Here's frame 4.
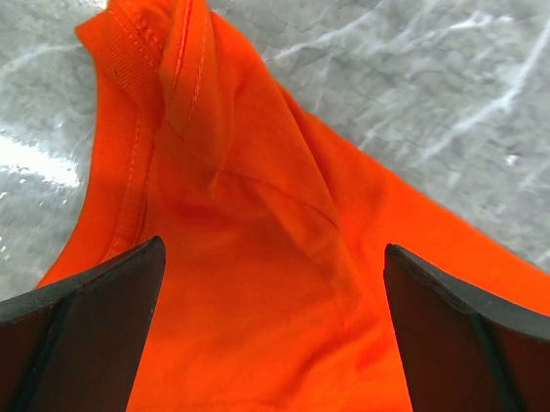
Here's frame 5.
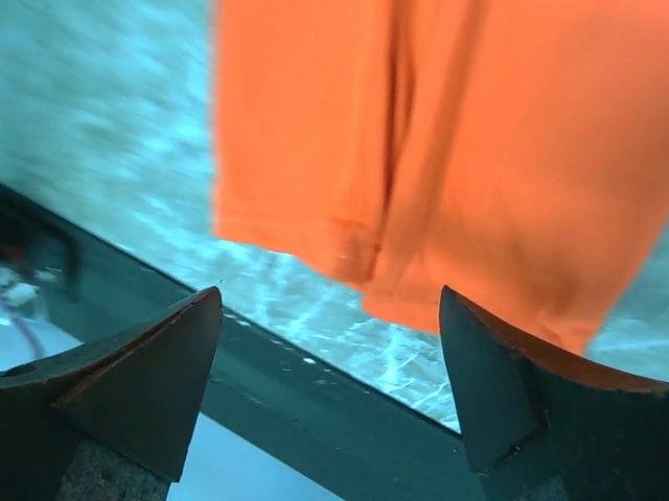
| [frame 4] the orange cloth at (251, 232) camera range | 20.1 centimetres. |
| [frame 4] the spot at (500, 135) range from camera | 23.5 centimetres. |
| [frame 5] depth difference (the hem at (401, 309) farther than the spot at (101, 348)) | 12.2 centimetres. |
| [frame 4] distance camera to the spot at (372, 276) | 23.7 centimetres. |
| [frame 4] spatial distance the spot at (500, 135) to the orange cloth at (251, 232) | 17.0 centimetres. |
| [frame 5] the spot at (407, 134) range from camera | 17.5 centimetres. |
